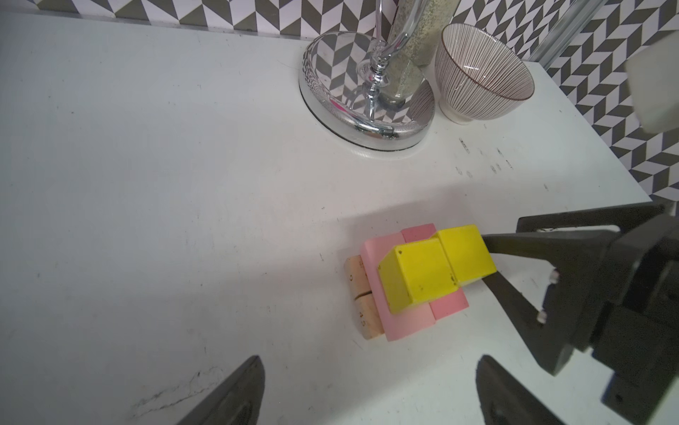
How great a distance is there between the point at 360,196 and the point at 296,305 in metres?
0.101

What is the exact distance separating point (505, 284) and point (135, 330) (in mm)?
208

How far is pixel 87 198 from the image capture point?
0.148 metres

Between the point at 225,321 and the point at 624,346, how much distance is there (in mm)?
193

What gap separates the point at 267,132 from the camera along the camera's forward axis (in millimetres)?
210

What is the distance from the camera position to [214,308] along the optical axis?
0.142m

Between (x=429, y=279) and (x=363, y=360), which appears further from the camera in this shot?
(x=363, y=360)

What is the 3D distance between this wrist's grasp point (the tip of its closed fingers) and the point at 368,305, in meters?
0.061

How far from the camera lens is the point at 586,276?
10.1cm

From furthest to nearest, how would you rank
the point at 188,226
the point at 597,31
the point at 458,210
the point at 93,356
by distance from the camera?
the point at 597,31, the point at 458,210, the point at 188,226, the point at 93,356

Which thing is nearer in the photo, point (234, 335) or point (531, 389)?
point (234, 335)

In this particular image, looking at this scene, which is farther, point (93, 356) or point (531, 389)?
point (531, 389)

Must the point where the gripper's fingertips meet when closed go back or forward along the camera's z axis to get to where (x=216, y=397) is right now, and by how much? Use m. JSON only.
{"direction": "back", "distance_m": 0.024}

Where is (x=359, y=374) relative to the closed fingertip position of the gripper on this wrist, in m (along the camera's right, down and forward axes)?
(-0.003, 0.032, 0.055)

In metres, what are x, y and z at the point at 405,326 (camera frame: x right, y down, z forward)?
(0.024, 0.052, 0.141)

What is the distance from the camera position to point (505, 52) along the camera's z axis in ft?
0.931

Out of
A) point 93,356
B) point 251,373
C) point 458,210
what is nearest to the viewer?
point 251,373

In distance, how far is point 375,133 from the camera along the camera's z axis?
0.229 metres

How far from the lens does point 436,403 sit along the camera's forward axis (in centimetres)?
15.5

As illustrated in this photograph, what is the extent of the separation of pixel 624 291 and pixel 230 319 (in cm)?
19.0

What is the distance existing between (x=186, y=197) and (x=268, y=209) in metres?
0.055

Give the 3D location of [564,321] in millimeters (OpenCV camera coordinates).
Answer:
(92, 38, 110)

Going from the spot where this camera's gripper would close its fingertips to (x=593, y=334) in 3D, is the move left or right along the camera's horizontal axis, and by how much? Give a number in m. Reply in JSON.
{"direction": "right", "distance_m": 0.100}

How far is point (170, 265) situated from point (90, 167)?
0.086 meters

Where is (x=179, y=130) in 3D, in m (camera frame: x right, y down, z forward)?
(-0.147, -0.076, 0.186)

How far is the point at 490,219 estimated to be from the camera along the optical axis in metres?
0.243

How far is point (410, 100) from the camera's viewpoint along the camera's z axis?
0.851 ft
